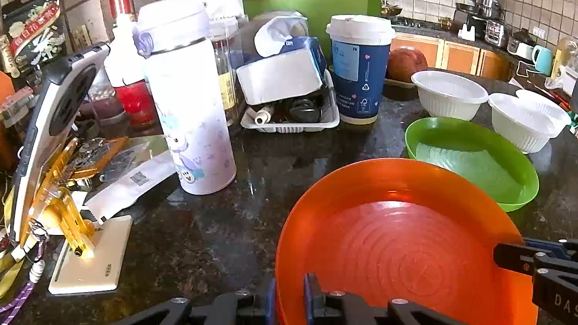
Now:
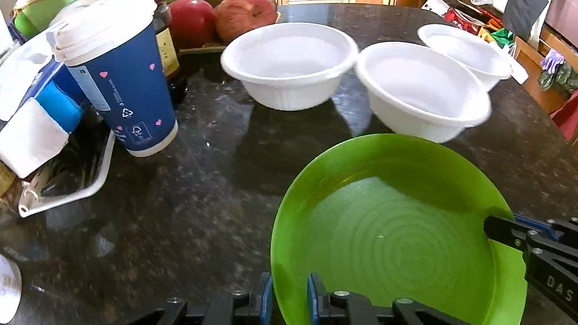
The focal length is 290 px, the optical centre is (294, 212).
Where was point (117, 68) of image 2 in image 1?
[374, 58]
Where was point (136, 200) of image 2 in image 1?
[359, 143]
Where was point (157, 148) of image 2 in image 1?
[367, 121]
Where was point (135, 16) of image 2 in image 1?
[389, 34]
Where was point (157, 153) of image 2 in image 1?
[366, 124]
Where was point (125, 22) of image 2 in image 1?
[386, 34]
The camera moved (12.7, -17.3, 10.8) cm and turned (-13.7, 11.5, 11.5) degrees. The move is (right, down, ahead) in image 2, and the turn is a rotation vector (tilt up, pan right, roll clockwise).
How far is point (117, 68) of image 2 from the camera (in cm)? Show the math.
Match in image 1: (374, 58)
Lens distortion: too large to triangulate
Estimated depth ~ 16.7 cm
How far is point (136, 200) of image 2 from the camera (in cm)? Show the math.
Match in image 1: (359, 143)
Lens distortion: too large to triangulate
Estimated depth ~ 23.2 cm
